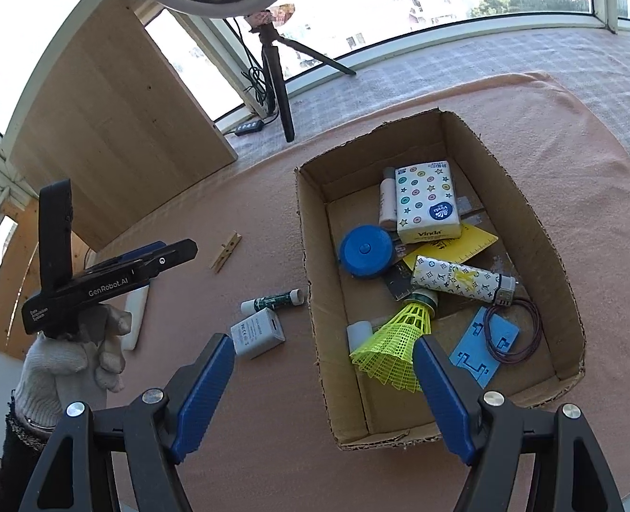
<question>Estimate how far from the lens pixel (421, 494) is. Roughly is fine.</question>
<answer>about 156 mm</answer>
<question>If you measured straight from pixel (277, 375) to pixel (335, 32) with a ruler, what would you get? Roughly is fine.</question>
<answer>about 578 mm</answer>
<question>From the camera's viewpoint, is pixel (335, 32) closer in than pixel (447, 283)?</question>
<answer>no</answer>
<question>Pixel (359, 170) is how far from pixel (447, 283)? Roughly is fine.</question>
<answer>about 159 mm</answer>
<question>which is nearer, pixel (144, 223) or pixel (312, 307)</question>
<answer>pixel (312, 307)</answer>
